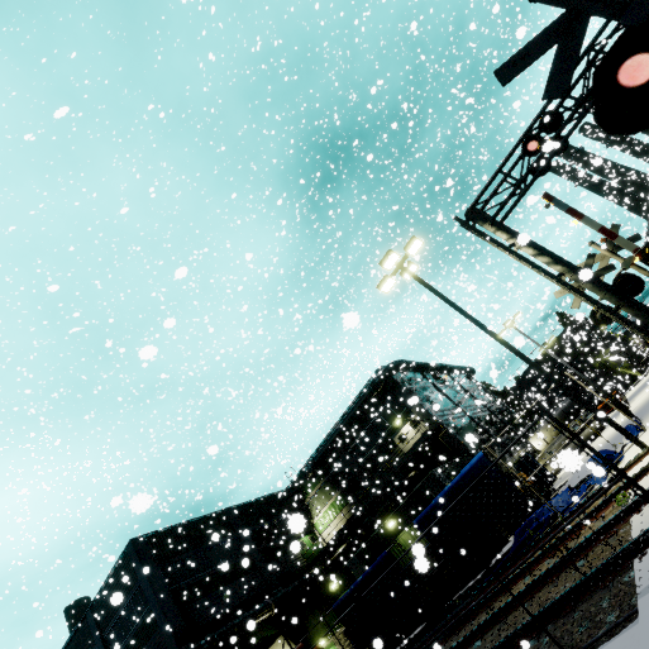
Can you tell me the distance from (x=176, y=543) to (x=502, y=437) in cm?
2958

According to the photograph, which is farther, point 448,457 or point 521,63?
point 448,457

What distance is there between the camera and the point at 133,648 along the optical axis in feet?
82.8

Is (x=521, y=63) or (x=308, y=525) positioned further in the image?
(x=308, y=525)

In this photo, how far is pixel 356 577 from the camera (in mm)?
25079

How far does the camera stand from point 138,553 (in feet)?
84.7

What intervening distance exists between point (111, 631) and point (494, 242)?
34.7m

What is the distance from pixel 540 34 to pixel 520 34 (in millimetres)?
2305

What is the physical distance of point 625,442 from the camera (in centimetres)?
1546

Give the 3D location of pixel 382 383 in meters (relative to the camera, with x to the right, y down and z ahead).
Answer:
(4.81, 5.03, 33.23)

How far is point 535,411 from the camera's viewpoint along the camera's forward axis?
66606 millimetres

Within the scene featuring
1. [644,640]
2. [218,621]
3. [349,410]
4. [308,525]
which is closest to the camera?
[644,640]

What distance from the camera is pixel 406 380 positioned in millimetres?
36504

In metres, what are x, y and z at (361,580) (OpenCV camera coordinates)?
(1.52, 10.64, 16.11)

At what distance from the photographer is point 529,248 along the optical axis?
1373cm

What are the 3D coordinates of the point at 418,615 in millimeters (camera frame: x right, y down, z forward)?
(5048, 15730, 20850)

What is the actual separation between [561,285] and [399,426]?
22213 mm

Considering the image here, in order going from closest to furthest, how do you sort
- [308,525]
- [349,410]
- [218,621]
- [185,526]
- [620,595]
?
[620,595]
[218,621]
[185,526]
[349,410]
[308,525]

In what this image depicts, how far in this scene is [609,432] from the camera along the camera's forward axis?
27274 mm

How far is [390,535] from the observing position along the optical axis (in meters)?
24.3

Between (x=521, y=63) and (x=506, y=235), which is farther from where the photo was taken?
(x=506, y=235)

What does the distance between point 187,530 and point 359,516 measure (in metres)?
14.0

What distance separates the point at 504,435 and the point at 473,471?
27508 mm
